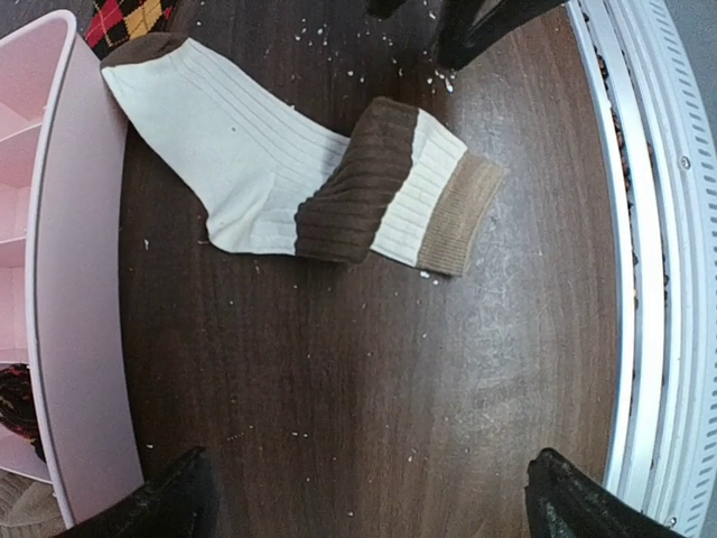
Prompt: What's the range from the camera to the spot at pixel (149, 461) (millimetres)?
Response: 186

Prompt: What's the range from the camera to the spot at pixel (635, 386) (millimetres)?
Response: 198

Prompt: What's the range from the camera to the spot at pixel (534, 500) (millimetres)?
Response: 87

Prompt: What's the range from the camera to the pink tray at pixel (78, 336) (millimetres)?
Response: 146

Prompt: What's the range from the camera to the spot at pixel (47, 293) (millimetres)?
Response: 123

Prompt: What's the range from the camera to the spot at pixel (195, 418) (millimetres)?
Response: 190

